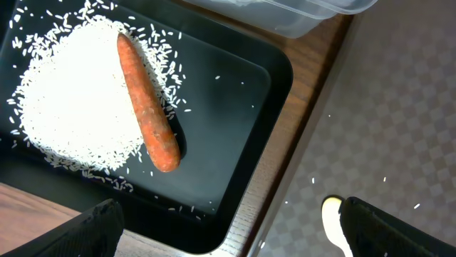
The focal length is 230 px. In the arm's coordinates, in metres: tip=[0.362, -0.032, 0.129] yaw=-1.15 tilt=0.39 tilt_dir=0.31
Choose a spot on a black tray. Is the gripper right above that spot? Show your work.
Black tray: at (224, 130)
Going straight down, the gripper lands at: (222, 154)
Error right in the picture ≈ 0.001 m
Error up in the picture ≈ 0.022 m
Picture right, in the arm's axes = (cos(yaw), sin(yaw)) = (cos(-1.15), sin(-1.15)) = (0.408, -0.913)
Picture up, in the arm's axes = (-sin(yaw), cos(yaw)) = (0.913, 0.408)
Move = error right · picture right + error up · picture up = 0.001 · (0.408, -0.913) + 0.022 · (0.913, 0.408) = (0.020, 0.008) m
Goal = tip + move = (0.362, -0.032) + (0.020, 0.008) = (0.382, -0.024) m
Distance to move = √(0.020² + 0.008²) = 0.022 m
Lined up (within 0.02 m)? 0.022 ≥ 0.02, so no
